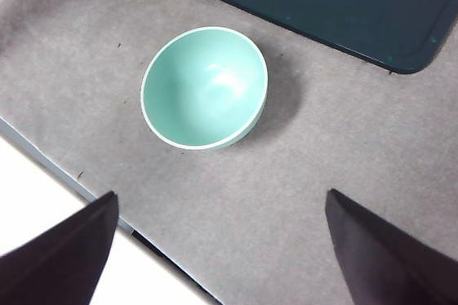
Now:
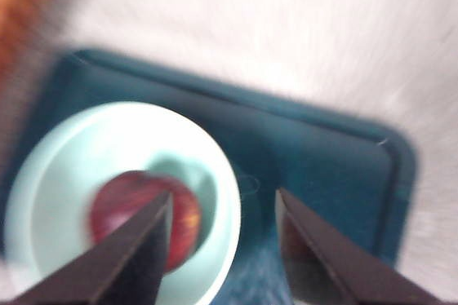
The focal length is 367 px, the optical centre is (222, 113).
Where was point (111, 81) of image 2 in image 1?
out of view
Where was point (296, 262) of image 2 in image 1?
on the gripper
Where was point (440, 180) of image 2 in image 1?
out of view
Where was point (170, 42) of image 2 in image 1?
out of view
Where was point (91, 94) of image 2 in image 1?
out of view
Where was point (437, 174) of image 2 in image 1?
out of view
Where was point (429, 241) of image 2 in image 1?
out of view
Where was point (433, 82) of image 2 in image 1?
out of view
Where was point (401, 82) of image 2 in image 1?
out of view
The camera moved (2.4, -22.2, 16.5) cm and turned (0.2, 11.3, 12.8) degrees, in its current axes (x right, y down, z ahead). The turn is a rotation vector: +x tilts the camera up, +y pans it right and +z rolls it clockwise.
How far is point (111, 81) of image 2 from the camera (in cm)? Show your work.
Match in image 1: out of view, so can't triangulate
Depth by eye ≈ 27.8 cm
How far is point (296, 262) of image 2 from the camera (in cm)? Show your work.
Match in image 1: it moves with the camera, so can't triangulate
Depth by eye ≈ 9.8 cm
